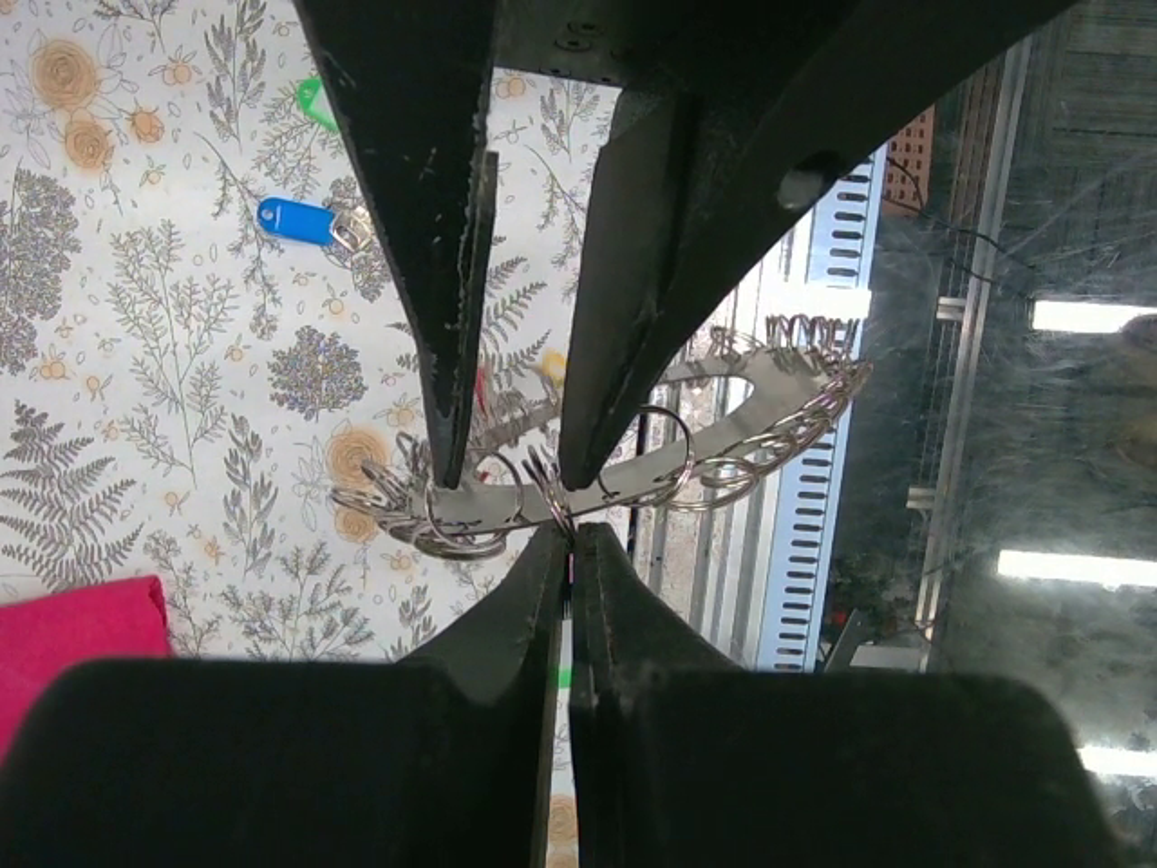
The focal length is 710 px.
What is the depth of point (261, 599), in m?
0.47
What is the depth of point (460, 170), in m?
0.08
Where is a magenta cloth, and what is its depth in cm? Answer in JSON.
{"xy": [49, 633], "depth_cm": 45.2}
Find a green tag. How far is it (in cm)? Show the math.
Pixel: (311, 109)
Opposite edges: (305, 80), (322, 125)
Apparent size = √((322 - 305)² + (125 - 80)²) = 48 px
Actual size ≈ 2.8 cm
Distance = focal length · actual size / apparent size = 710 · 2.8 / 48 = 41.4 cm
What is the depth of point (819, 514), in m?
0.46
